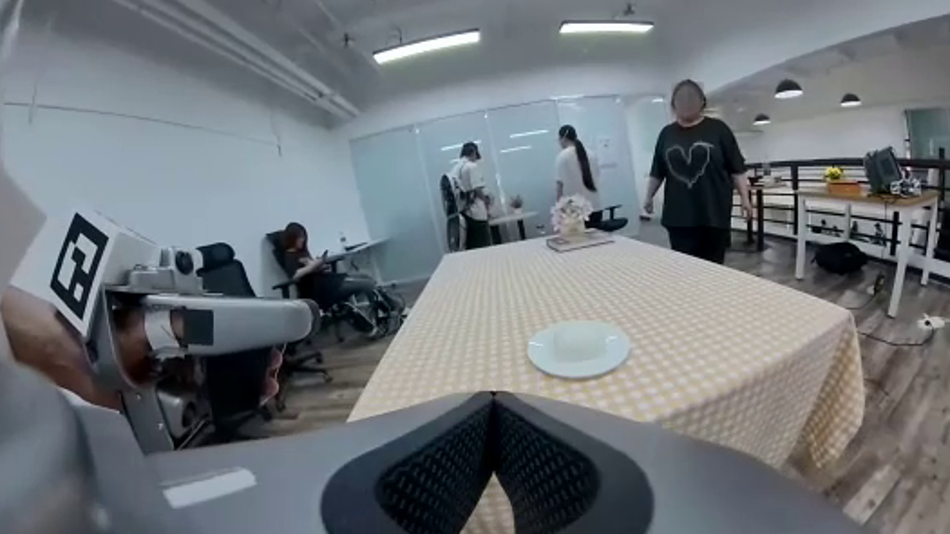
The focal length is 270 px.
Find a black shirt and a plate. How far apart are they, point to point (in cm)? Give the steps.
Black shirt: pixel (693, 192), depth: about 141.6 cm
Plate: pixel (578, 348), depth: about 40.3 cm
Difference across the image: about 117.1 cm
Depth difference = 141.6 - 40.3 = 101.3 cm
Total distance = sqrt(difference across the image^2 + depth difference^2) = sqrt(117.1^2 + 101.3^2) = 154.8 cm
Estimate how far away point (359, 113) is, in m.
3.67
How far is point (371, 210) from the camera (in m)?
3.92
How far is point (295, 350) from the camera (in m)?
1.98
